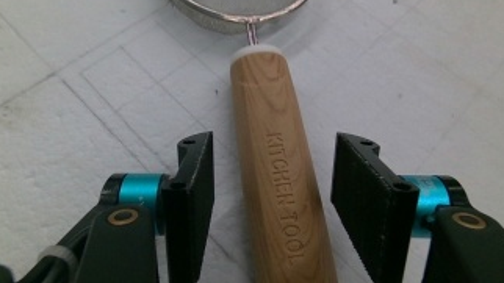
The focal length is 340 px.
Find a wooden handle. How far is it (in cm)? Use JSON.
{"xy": [296, 275], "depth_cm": 9.3}
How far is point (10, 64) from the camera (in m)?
0.13
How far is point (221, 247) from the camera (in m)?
0.11
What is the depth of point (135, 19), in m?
0.15
